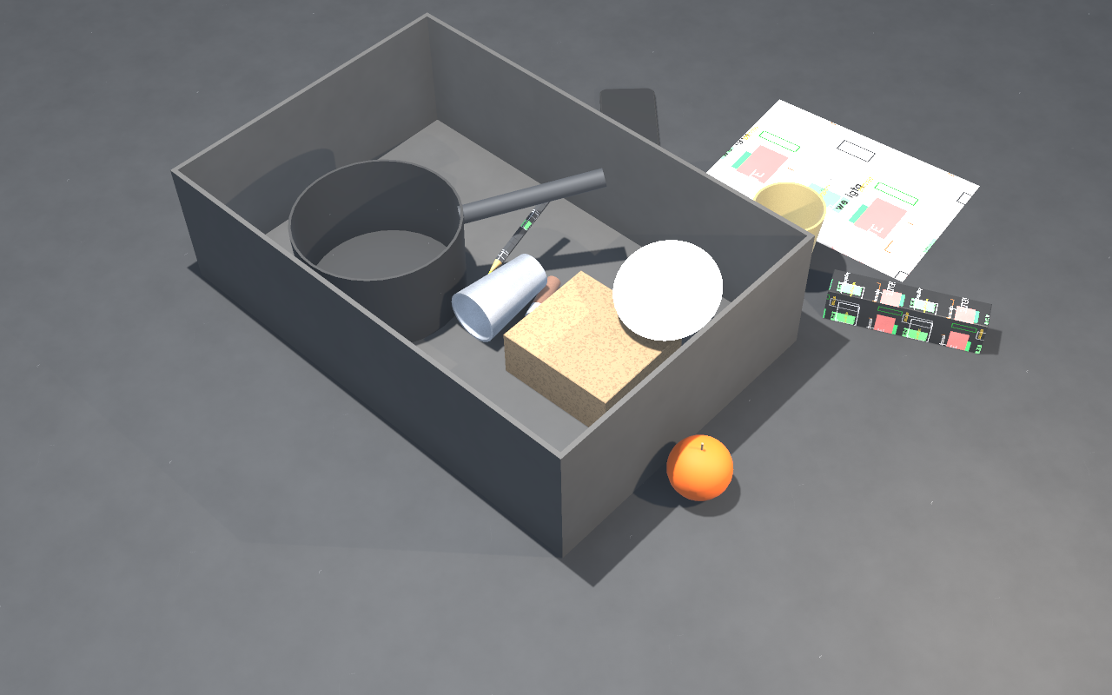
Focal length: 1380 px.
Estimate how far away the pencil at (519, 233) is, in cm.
164.7
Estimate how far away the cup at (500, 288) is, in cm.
161.9
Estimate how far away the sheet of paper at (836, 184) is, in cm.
182.3
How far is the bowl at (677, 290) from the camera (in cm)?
151.9
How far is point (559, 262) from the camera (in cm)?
168.9
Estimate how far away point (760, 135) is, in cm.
184.4
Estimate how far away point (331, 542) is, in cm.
143.2
